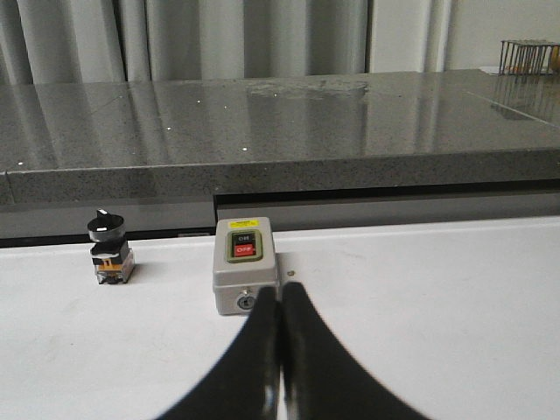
**Estimate how far the point at 136,381 lies from the point at 298,18 in the physical scene. Answer in a sentence.**
Between the point at 298,18 and the point at 136,381, the distance is 95.8 centimetres.

**Estimate how far the point at 415,351 lies from the point at 492,14 in the physical scene. Answer in a sentence.**
Between the point at 492,14 and the point at 415,351, the distance is 102.5 centimetres.

**Estimate how far the point at 197,345 lies from the point at 302,349 in the physical scene. Answer in a sentence.**
Between the point at 302,349 and the point at 197,345, the distance is 31.2 centimetres.

**distance from camera to the point at 492,14? Answer in a sentence.**
Relative to the camera, the point at 492,14 sits at a depth of 108.2 centimetres.

**Which is more close to camera, the point at 302,349 or the point at 197,345? Answer in a sentence.**
Checking the point at 302,349 against the point at 197,345, the one with less depth is the point at 302,349.

**whats closer to the camera the point at 335,368 or the point at 298,18
Answer in a sentence.**
Of the point at 298,18 and the point at 335,368, the one nearer the lens is the point at 335,368.

